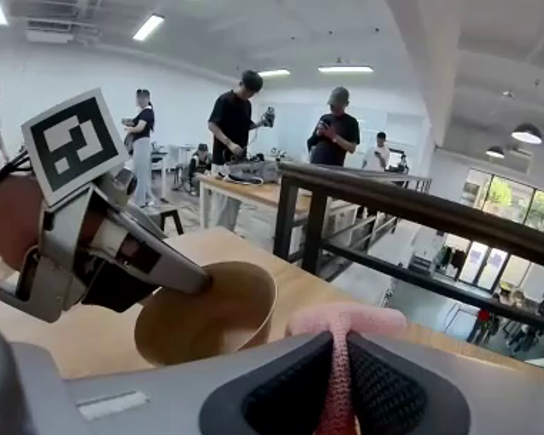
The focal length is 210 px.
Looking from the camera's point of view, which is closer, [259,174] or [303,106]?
[259,174]

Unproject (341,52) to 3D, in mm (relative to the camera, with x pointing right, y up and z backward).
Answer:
(1476, 4206, -4486)

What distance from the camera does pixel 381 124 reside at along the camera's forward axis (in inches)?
188.77

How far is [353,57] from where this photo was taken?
4.535 metres

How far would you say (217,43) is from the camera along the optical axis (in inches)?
211.68

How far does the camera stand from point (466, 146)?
15.307 feet

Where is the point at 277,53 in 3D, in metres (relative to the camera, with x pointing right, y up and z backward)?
(-0.107, 4.739, -5.561)

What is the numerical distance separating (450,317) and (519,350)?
2.092m

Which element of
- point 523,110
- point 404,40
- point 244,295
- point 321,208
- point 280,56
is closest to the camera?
point 244,295

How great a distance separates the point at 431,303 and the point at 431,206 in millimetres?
6033

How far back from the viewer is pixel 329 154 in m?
2.069

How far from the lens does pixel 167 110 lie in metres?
5.457

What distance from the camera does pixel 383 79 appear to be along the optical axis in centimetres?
456.2

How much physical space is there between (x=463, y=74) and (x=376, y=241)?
15.143 feet

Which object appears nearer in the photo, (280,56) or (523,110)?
(523,110)

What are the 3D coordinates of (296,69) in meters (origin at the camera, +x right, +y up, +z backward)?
(0.490, 4.482, -5.866)

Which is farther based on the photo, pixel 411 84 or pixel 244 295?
pixel 411 84

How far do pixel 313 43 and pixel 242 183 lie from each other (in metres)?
5.091

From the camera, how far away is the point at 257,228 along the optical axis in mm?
3068

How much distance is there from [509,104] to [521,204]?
10.626 ft

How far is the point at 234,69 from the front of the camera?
6.064 metres

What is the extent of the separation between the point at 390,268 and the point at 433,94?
2.952 meters

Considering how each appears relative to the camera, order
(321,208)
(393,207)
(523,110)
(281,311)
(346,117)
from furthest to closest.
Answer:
(523,110) > (346,117) > (321,208) > (393,207) > (281,311)
